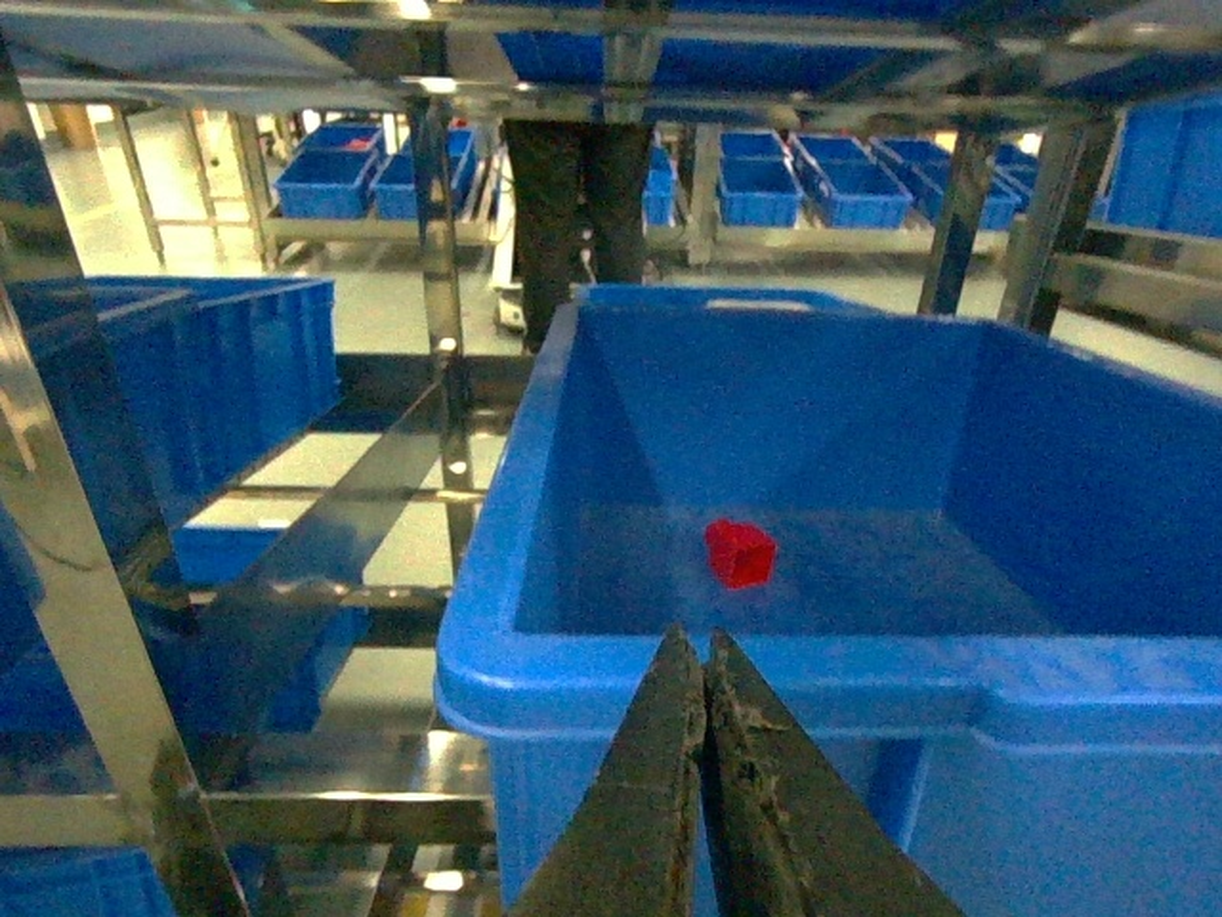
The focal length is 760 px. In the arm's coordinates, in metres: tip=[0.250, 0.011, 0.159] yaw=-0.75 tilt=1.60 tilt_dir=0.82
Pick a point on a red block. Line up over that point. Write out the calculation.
Red block: pixel (739, 551)
Going straight down, the gripper lands: below the image
Gap right in the image ≈ 0.068 m
Gap up in the image ≈ 0.353 m
Image right, in the arm's axes = (cos(yaw), sin(yaw)) = (cos(-0.75), sin(-0.75)) = (0.732, -0.682)
Image up, in the arm's axes = (-sin(yaw), cos(yaw)) = (0.682, 0.732)
Move = gap right × image right + gap up × image up = 0.068 × (0.732, -0.682) + 0.353 × (0.682, 0.732) = (0.291, 0.212) m
Target = tip + move = (0.250, 0.011) + (0.291, 0.212) = (0.541, 0.223) m
Distance to move = √(0.291² + 0.212²) = 0.360 m
Lined up before moving (within 0.02 m)? 0.360 ≥ 0.02, so no
